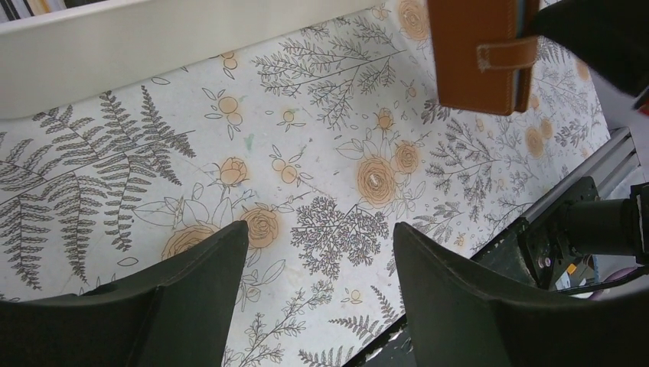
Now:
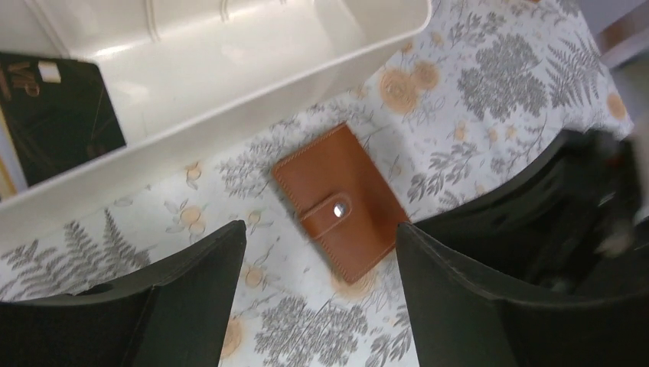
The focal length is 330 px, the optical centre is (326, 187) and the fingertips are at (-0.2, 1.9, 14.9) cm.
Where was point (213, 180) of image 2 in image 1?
[250, 73]
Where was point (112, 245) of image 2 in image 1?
[150, 123]
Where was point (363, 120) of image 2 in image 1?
[384, 40]
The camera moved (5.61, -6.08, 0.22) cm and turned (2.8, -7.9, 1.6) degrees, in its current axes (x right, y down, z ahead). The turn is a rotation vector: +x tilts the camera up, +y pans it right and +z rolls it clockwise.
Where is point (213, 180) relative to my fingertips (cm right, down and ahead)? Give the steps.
Match in image 1: (250, 73)
Lens distortion: small
With the camera's turn undone = (250, 73) rotated by (-2.8, 7.9, -1.6) degrees = (295, 95)
Disparity in y = 95 - 180 = -85 px
Pixels from centre = 95 - 187 = -92 px
Depth = (focal length × move down - pixels from centre × move ahead) / disparity = (330 × (-6.08) - (-92) × 0.22) / (-85) = (-2006.4 - (-20.24)) / (-85) = -1986.16 / (-85) = 23.4 cm
Right of the camera = (x - centre x) × depth / focal length = (213 - 326) × 23.4 / 330 = -8.0 cm
Down from the camera = (y - centre y) × depth / focal length = (180 - 187) × 23.4 / 330 = -0.5 cm
From the fingertips = (right, down, depth) - fingertips = (-8.0, -0.5, 23.4) - (-0.2, 1.9, 14.9) = (-7.8, -2.4, 8.5) cm
Between the fingers? no
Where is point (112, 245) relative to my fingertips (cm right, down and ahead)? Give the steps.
Match in image 1: (150, 123)
Lens distortion: small
With the camera's turn undone = (150, 123) rotated by (-2.8, 7.9, -1.6) degrees = (204, 147)
Disparity in y = 147 - 245 = -98 px
Pixels from centre = 147 - 187 = -40 px
Depth = (focal length × move down - pixels from centre × move ahead) / disparity = (330 × (-6.08) - (-40) × 0.22) / (-98) = (-2006.4 - (-8.8)) / (-98) = -1997.6 / (-98) = 20.4 cm
Right of the camera ≈ -13.4 cm
Down from the camera ≈ 3.7 cm
From the fingertips = (right, down, depth) - fingertips = (-13.4, 3.7, 20.4) - (-0.2, 1.9, 14.9) = (-13.2, 1.8, 5.5) cm
Between the fingers? no
